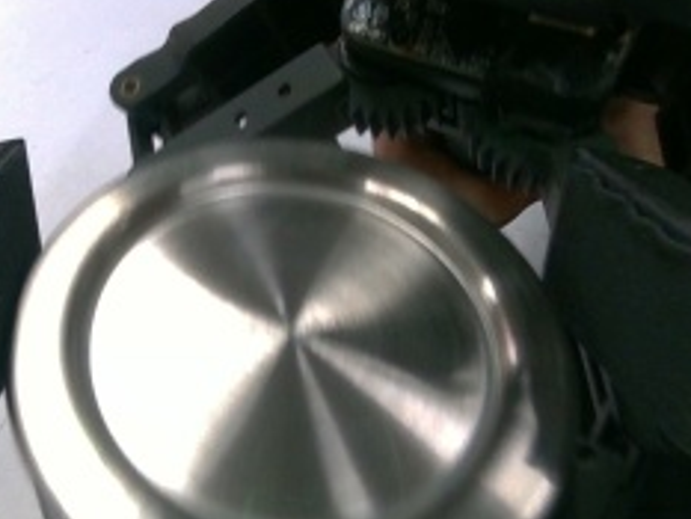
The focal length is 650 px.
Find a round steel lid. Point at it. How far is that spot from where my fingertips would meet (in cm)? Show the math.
Where the fingertips would meet: at (283, 212), depth ≈ 10.8 cm
Round steel lid: at (292, 392), depth ≈ 8.0 cm
Ahead = object depth - fingertip depth = 8.0 - 10.8 = -2.8 cm
Right of the fingertips ≈ 0.0 cm
Down from the fingertips ≈ 2.4 cm
Straight-line distance = √(ahead² + right² + down²) = √((-2.8)² + 0.0² + 2.4²) = 3.7 cm
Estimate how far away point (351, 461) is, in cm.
7.6
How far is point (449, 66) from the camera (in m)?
0.111
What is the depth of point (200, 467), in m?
0.075
